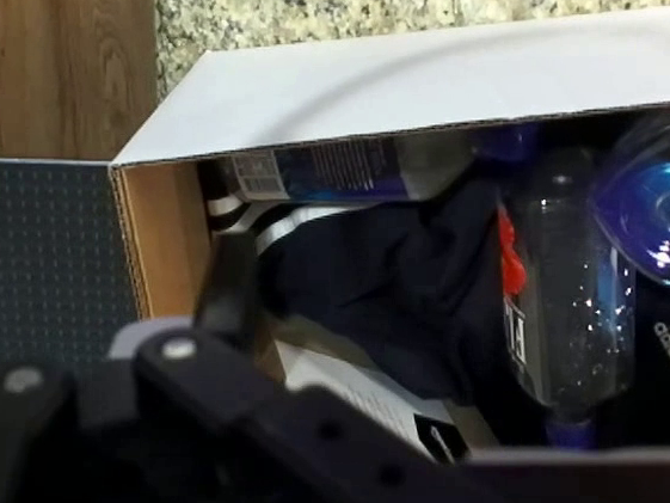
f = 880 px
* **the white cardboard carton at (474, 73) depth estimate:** 418 mm
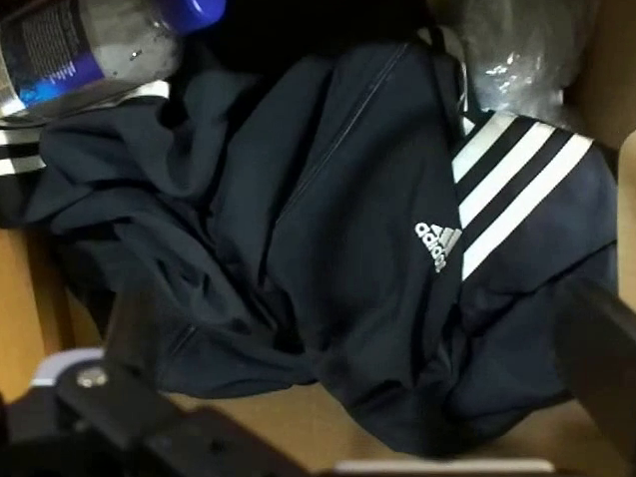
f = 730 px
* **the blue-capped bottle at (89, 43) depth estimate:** 368 mm
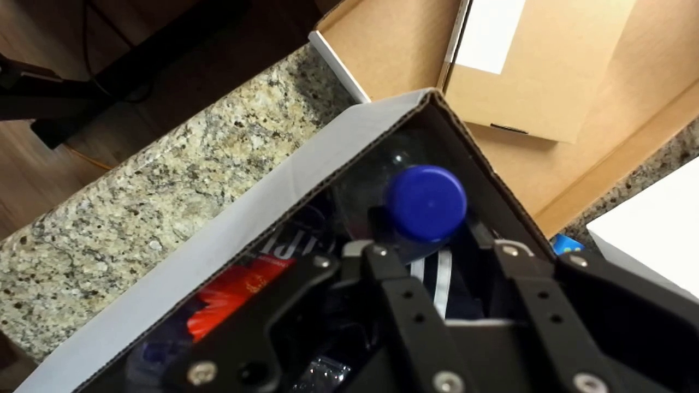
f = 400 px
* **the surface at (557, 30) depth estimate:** 389 mm
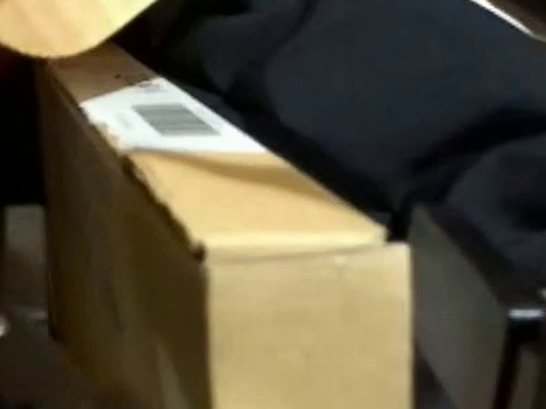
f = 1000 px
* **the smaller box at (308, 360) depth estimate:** 127 mm
